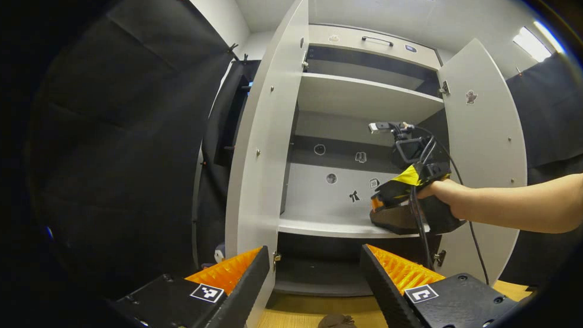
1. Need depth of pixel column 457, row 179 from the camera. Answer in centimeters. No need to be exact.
37 centimeters
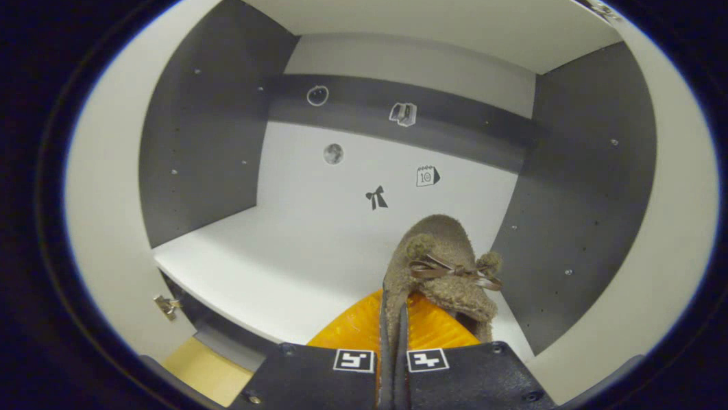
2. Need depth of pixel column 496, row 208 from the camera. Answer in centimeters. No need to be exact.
33 centimeters
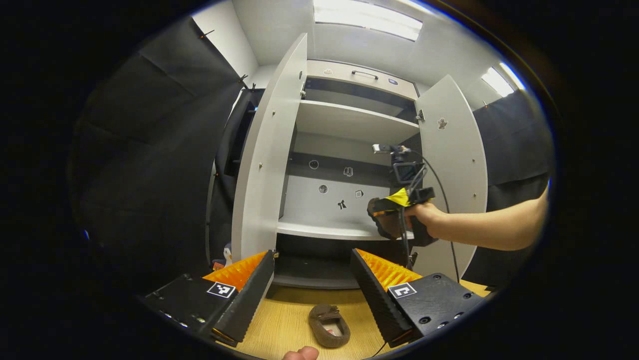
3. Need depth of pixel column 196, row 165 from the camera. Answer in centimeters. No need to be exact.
76 centimeters
